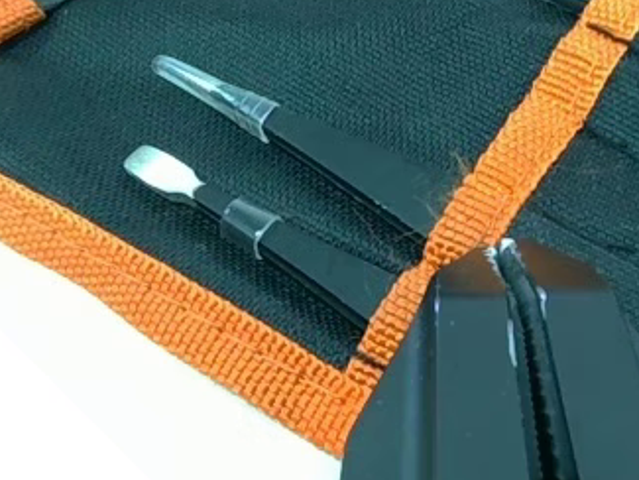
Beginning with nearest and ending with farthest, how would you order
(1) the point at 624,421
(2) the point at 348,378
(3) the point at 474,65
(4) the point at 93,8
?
(1) the point at 624,421 → (2) the point at 348,378 → (3) the point at 474,65 → (4) the point at 93,8

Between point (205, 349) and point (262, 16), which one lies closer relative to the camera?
point (205, 349)

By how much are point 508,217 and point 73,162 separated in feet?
0.226

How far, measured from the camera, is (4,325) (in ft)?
0.373

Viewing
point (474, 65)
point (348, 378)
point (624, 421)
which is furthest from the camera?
point (474, 65)

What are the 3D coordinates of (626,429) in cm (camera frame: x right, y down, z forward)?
(2.5, 1.6, 6.1)

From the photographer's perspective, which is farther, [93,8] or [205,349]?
[93,8]

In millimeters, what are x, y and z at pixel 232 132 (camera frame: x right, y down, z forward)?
(-14, -17, 126)

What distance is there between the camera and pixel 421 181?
11.5 centimetres

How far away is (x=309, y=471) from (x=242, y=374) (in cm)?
1.6

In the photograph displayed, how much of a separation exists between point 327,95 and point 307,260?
31 mm

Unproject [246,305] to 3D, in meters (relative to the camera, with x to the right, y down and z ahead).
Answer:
(-0.010, 0.009, 0.110)

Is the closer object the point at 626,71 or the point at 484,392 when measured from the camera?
the point at 484,392

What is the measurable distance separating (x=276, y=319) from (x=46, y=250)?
1.43 inches

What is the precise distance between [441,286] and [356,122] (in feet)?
0.155

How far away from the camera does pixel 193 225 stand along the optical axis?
0.394ft

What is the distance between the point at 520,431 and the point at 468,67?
78 millimetres

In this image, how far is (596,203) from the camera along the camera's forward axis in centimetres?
11.0

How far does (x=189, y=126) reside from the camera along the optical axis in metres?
0.128

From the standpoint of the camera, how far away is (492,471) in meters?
0.059

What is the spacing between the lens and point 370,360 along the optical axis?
0.102m

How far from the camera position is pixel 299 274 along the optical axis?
0.111 metres

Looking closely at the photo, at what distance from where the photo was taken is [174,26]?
0.460 ft
